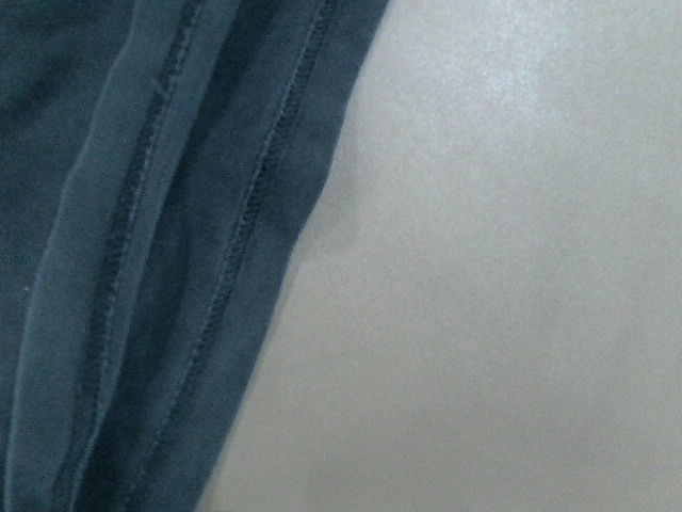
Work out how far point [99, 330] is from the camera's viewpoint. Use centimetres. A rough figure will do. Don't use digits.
fifteen centimetres
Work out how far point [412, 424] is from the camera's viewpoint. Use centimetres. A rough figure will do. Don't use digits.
seventeen centimetres
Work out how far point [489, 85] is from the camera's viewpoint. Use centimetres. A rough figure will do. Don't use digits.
seventeen centimetres
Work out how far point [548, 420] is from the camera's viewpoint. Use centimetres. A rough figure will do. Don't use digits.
seventeen centimetres
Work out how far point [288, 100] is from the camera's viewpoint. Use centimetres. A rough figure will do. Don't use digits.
sixteen centimetres
